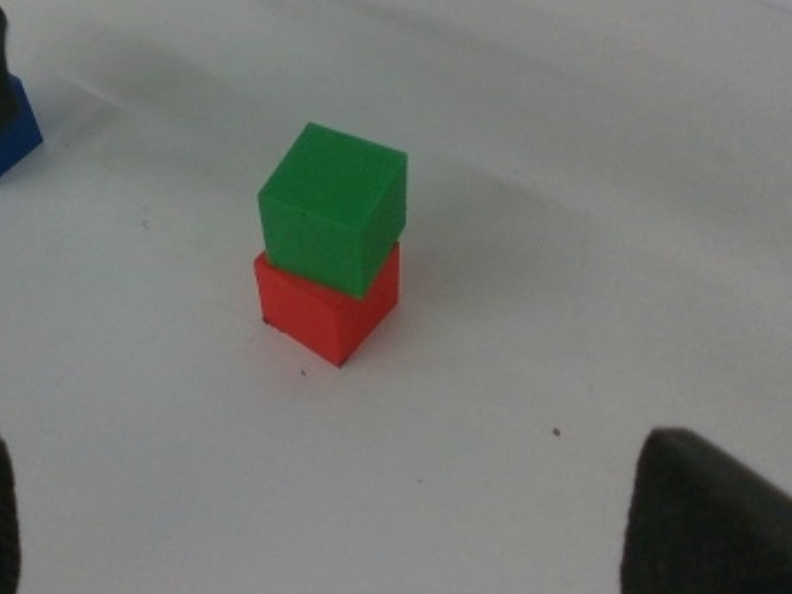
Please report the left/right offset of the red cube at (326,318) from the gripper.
2.0 cm to the right.
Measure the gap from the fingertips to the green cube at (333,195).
31.4 cm.
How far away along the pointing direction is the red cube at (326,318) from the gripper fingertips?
32.7 cm.
